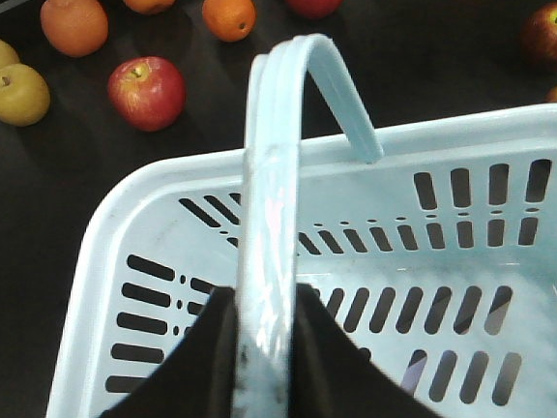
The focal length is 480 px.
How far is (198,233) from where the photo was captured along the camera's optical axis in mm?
305

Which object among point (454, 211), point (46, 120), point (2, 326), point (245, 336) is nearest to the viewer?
point (245, 336)

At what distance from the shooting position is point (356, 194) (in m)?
0.252

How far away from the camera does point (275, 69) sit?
13.1 cm

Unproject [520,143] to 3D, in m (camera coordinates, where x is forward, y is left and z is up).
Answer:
(0.204, -0.100, 0.027)

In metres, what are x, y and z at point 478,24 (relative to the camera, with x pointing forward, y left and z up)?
(0.613, -0.250, 0.231)

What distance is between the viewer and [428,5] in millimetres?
642

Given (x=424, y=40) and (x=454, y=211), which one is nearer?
(x=454, y=211)

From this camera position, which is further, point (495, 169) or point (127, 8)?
point (127, 8)

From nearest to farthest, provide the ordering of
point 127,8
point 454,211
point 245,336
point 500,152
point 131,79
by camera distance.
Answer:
point 245,336
point 500,152
point 454,211
point 131,79
point 127,8

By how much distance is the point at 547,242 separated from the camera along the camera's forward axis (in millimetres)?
273

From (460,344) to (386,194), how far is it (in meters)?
0.119

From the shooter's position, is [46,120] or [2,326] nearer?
[2,326]

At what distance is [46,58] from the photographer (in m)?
0.721

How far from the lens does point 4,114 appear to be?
61.7 cm

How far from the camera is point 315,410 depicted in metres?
0.070

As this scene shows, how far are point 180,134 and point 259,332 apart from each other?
54.6 centimetres

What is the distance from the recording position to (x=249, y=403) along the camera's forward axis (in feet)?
0.298

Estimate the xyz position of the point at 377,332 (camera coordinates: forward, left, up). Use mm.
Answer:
(324, -65, -82)

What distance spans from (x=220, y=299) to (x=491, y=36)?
611 mm

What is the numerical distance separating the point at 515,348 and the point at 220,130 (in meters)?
0.423

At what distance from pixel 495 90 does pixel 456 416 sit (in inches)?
15.69

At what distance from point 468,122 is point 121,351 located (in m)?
0.208
